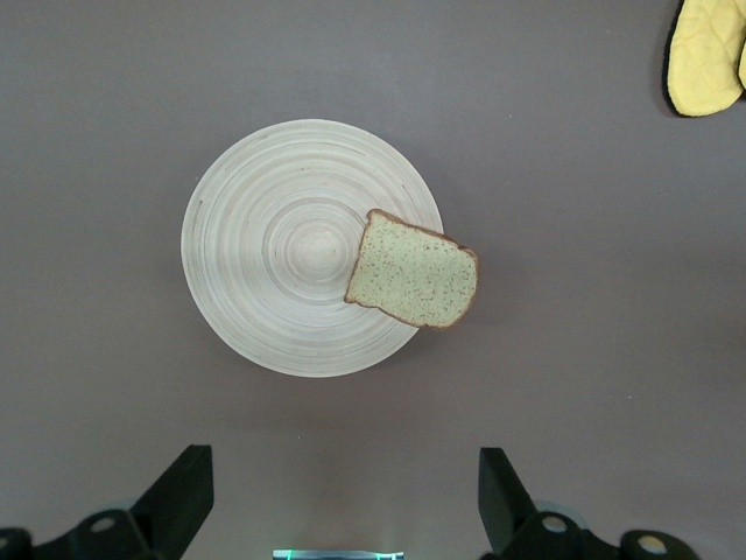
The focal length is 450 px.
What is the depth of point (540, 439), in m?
0.63
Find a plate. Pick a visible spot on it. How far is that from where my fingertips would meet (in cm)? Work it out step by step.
Where the fingertips would meet: pixel (348, 456), depth ≈ 16.4 cm
Plate: pixel (275, 218), depth ≈ 53.3 cm
Ahead = object depth - fingertip depth = 53.3 - 16.4 = 36.9 cm
Right of the fingertips ≈ -10.9 cm
Down from the fingertips ≈ -14.1 cm
Distance = √(ahead² + right² + down²) = √(36.9² + (-10.9)² + (-14.1)²) = 41.0 cm
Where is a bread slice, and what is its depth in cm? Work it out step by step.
Position in the image: (413, 273)
Edge pixels: (359, 254), (473, 295)
Size in the image = √((473 - 359)² + (295 - 254)²) = 121 px
Actual size ≈ 13.9 cm
Depth = focal length · actual size / size in the image = 450 · 13.9 / 121 = 51.7 cm
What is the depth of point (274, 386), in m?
0.60
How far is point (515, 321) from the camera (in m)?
0.59
